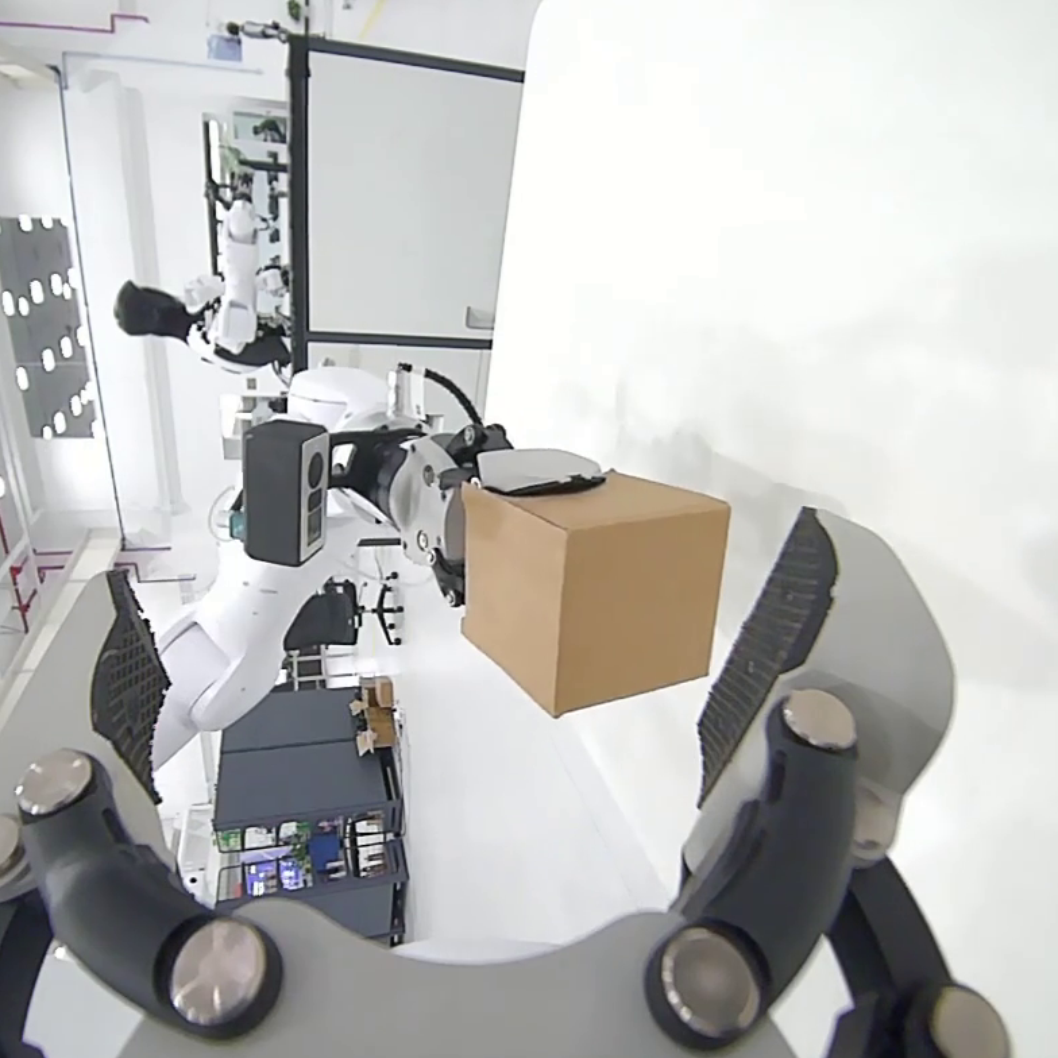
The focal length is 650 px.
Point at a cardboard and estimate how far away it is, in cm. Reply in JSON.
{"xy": [597, 590], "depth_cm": 25.4}
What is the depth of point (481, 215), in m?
0.91
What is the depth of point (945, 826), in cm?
23.5
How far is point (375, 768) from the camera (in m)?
4.86
